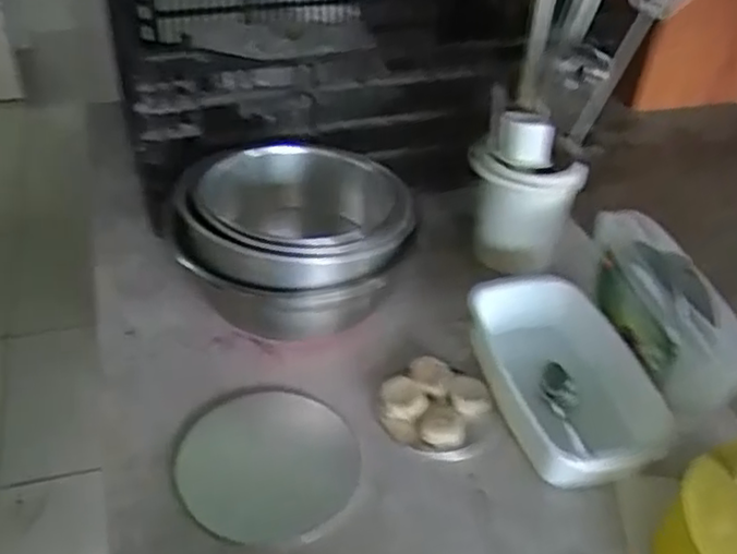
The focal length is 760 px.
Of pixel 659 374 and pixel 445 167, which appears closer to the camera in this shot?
pixel 659 374

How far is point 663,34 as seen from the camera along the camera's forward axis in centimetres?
252.9

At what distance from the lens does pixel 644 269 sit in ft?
2.468

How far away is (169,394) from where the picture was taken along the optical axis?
2.461ft

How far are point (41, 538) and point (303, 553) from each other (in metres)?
0.974

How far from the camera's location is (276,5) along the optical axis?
47.13 inches

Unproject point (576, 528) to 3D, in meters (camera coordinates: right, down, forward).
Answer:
(0.180, 0.218, 0.663)

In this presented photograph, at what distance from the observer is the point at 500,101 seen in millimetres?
842

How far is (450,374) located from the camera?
772 millimetres

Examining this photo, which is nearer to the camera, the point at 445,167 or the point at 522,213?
the point at 522,213

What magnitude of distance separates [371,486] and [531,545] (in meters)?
0.145

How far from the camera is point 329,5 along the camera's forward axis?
48.29 inches

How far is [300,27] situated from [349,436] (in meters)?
0.776

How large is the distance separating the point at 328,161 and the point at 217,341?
0.228m

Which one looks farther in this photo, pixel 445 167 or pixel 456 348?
pixel 445 167

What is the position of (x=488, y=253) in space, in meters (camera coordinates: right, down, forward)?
(0.142, -0.028, 0.903)

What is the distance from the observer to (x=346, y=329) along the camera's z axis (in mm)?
785

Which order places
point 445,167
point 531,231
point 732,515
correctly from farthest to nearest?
point 445,167
point 531,231
point 732,515

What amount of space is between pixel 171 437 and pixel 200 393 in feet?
0.172

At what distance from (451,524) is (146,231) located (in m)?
0.505

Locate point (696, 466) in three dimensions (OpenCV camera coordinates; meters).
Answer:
(0.257, 0.148, 0.598)

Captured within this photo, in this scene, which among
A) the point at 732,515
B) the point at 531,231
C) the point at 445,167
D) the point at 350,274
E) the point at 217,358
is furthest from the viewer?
the point at 445,167

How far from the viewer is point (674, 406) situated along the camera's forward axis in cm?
71.3
